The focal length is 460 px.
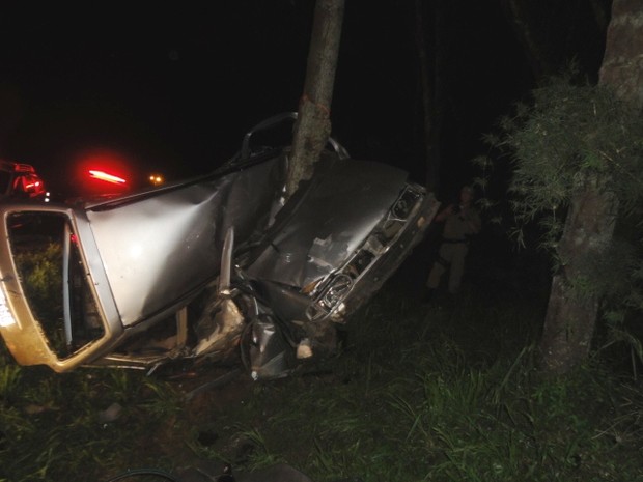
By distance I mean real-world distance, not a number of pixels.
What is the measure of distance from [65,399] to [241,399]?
4.38ft

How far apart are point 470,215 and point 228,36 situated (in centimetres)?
1325

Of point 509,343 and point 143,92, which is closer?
point 509,343

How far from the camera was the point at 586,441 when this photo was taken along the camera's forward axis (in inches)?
97.0

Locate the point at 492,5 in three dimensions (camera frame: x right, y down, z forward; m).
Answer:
(3.53, -4.87, 9.55)

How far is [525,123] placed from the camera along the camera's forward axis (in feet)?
8.01

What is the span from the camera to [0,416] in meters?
3.17

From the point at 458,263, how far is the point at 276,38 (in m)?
9.29

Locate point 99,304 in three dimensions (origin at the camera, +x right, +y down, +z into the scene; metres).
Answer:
(-1.39, 0.39, 2.88)

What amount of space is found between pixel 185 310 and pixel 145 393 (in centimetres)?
77

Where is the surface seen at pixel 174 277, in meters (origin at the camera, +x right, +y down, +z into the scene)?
(-1.01, 0.25, 3.19)

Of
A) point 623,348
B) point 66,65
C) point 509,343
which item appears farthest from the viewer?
point 66,65

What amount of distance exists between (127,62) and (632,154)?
25.7 meters

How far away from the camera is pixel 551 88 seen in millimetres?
2408

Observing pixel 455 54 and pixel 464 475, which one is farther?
pixel 455 54

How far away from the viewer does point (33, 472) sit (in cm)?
281

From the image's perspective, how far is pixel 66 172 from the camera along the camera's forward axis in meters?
15.1

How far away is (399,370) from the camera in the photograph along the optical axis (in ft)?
11.5

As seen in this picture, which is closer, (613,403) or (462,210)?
(613,403)

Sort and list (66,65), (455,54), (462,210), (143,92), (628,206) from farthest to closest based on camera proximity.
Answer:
(143,92)
(66,65)
(455,54)
(462,210)
(628,206)

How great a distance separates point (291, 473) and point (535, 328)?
2468 mm

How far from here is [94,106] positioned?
22.1 meters

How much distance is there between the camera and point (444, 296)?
5.57 meters
